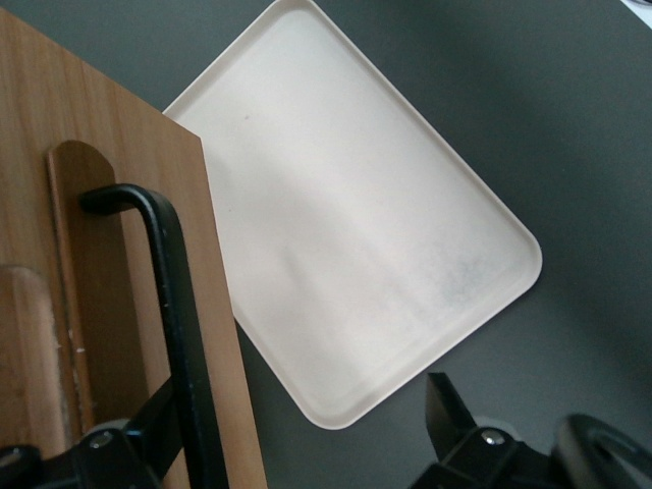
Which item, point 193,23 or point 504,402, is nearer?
point 504,402

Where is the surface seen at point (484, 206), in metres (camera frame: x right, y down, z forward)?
(0.143, -0.036, 0.364)

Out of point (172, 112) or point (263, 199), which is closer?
point (263, 199)

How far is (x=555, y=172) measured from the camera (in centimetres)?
35.1

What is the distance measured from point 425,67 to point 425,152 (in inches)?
3.32

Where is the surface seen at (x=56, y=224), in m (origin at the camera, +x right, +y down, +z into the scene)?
(-0.095, -0.007, 0.134)

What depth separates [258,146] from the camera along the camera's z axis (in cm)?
41.9

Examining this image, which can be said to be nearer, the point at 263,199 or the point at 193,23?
the point at 263,199

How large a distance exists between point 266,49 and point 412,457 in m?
0.44

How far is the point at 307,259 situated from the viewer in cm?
40.0

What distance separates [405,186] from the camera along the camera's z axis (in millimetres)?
382

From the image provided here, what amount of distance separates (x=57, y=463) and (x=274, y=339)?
30.9 centimetres

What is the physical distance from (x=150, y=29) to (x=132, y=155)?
1.189 ft

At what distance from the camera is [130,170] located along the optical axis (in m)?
0.18

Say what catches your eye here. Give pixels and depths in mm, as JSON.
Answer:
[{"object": "handle", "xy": [174, 306], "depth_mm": 124}]

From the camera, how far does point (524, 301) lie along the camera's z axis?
35.3 cm

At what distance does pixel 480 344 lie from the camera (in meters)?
0.36

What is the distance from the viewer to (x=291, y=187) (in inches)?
16.07
